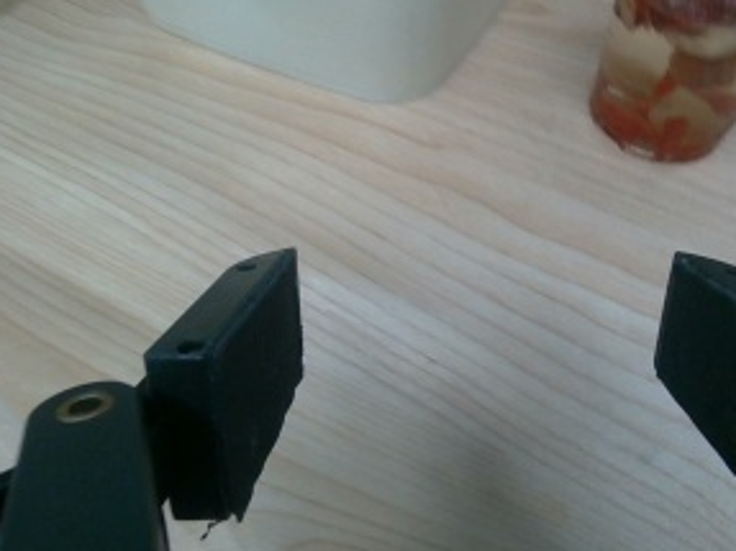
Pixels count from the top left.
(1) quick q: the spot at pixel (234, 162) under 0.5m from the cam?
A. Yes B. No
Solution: A
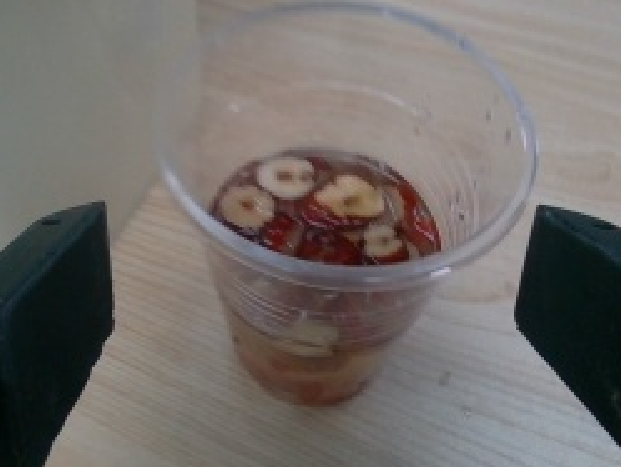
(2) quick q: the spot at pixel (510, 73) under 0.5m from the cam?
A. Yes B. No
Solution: A
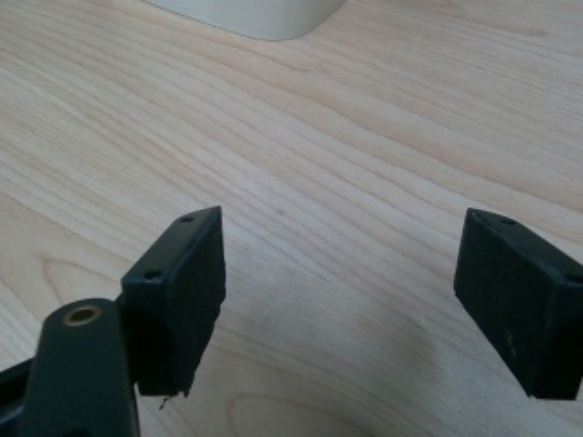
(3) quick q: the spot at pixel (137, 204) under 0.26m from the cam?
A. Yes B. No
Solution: A
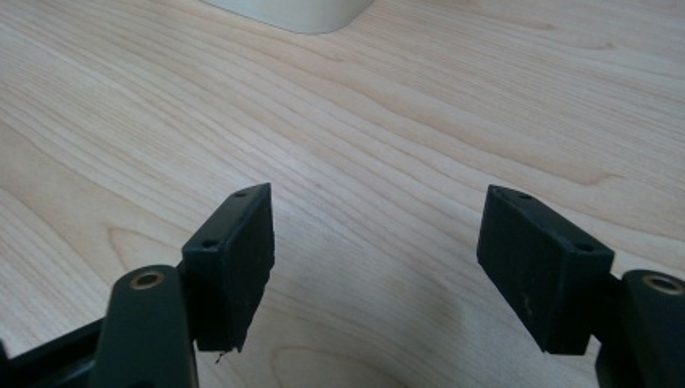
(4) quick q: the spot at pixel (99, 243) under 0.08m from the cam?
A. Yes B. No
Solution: B
